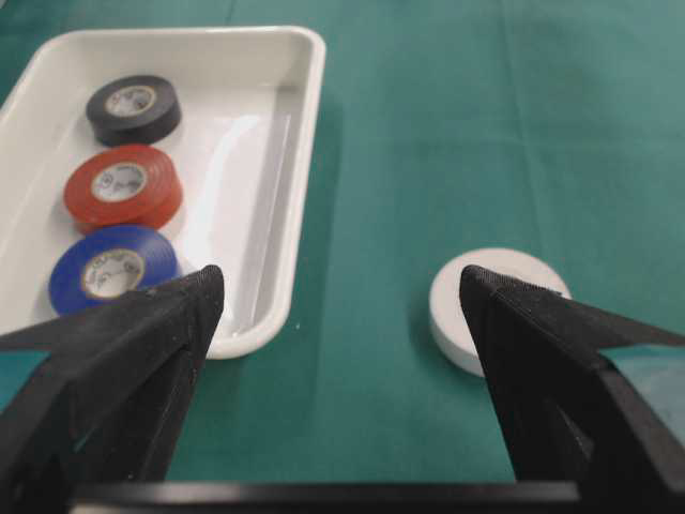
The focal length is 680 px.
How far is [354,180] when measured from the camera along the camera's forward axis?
0.463 metres

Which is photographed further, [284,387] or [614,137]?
[614,137]

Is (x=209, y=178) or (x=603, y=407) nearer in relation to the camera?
(x=603, y=407)

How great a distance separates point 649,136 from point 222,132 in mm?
305

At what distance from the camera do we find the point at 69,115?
52.2 centimetres

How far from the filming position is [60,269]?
1.300ft

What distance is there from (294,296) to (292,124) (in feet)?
0.480

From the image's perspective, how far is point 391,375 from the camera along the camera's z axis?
14.32 inches

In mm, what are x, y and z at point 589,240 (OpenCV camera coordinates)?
(158, -7, 416)

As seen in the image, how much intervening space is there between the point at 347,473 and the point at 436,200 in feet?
0.631

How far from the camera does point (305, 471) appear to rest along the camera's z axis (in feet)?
1.090

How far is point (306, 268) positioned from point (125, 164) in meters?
0.145

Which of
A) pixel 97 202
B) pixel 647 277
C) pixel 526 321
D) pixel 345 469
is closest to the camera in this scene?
pixel 526 321

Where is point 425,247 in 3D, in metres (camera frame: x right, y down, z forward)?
(0.058, -0.002, 0.420)

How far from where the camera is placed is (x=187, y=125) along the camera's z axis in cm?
51.1

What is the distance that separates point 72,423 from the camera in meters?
0.095

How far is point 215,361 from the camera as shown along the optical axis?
37.6cm

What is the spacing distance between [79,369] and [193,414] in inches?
10.65

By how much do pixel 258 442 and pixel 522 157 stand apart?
0.264 metres

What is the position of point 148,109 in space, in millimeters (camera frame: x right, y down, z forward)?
(-130, -101, 485)

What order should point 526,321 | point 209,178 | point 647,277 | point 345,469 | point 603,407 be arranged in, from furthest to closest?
point 209,178 → point 647,277 → point 345,469 → point 526,321 → point 603,407

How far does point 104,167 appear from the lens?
0.454 m

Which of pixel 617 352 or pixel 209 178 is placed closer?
pixel 617 352
